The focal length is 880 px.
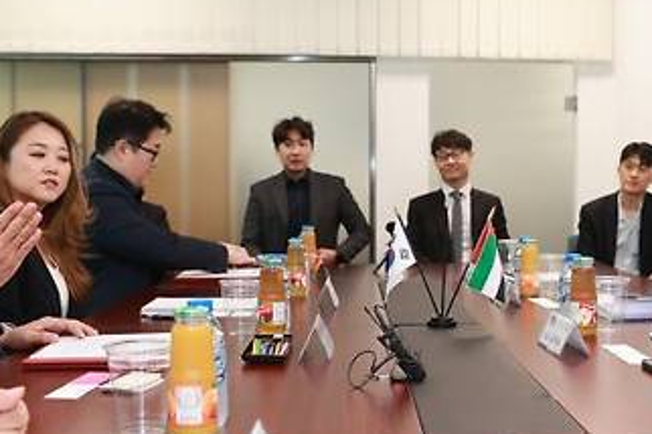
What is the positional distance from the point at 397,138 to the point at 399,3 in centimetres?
87

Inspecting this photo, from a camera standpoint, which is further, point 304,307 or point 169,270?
point 169,270

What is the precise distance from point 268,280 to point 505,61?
13.5 ft

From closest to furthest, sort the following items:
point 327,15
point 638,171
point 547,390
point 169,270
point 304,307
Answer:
1. point 547,390
2. point 304,307
3. point 169,270
4. point 638,171
5. point 327,15

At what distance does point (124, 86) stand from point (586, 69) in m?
3.04

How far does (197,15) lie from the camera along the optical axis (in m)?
5.60

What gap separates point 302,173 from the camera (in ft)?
16.2

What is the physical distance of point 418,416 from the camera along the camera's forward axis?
149 centimetres

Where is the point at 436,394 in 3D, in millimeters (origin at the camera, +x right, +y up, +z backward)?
(209, -334, -1648)

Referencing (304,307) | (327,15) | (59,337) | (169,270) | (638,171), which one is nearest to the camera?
(59,337)

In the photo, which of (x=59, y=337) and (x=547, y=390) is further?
(x=59, y=337)

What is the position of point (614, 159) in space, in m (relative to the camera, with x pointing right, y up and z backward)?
(1.96, 0.39, -5.84)

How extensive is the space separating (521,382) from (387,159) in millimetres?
4122

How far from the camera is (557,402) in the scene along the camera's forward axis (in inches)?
61.3

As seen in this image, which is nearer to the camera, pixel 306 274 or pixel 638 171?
pixel 306 274

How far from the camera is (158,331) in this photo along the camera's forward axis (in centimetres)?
232

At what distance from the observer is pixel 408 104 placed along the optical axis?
19.0ft

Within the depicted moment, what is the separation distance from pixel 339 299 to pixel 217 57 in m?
3.08

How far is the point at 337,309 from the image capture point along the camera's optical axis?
2724mm

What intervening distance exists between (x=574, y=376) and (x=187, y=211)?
168 inches

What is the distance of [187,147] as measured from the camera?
18.9 feet

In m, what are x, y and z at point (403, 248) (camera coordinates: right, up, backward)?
(0.23, -0.09, -2.54)

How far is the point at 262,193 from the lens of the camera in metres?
4.94
